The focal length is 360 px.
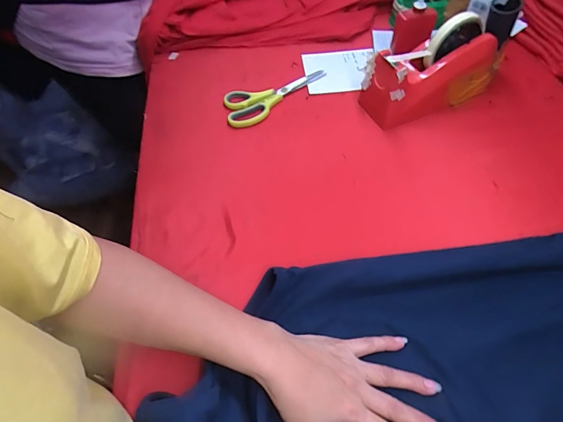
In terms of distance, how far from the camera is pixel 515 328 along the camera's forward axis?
1.201ft

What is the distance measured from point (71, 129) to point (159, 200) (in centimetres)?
91.5

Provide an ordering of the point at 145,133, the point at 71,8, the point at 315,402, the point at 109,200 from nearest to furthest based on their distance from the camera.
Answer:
the point at 315,402 < the point at 145,133 < the point at 71,8 < the point at 109,200

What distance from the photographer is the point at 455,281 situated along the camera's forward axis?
15.37 inches

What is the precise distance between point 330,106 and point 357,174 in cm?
14.3

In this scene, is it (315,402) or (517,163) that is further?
(517,163)

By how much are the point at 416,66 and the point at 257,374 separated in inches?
17.81

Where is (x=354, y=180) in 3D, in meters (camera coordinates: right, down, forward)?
(0.097, -0.041, 0.484)

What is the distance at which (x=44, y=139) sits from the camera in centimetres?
123.0

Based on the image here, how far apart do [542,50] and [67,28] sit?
2.661 feet

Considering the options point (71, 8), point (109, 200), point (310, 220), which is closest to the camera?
point (310, 220)

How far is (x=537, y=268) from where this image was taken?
390 millimetres

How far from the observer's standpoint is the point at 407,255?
16.17 inches

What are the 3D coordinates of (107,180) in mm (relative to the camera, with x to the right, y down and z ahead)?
(-654, -116, 1364)

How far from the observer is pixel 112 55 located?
2.236 ft

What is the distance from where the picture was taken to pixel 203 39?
65.2cm

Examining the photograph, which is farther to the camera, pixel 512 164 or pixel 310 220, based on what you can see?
pixel 512 164

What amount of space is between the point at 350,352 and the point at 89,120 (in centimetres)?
113.4

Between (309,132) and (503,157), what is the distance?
0.27 metres

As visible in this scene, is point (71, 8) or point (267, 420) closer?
point (267, 420)

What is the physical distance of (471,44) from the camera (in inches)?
19.57

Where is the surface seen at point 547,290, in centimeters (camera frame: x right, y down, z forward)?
(27.9, 8.3, 37.9)

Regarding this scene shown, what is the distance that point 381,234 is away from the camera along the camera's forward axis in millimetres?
435
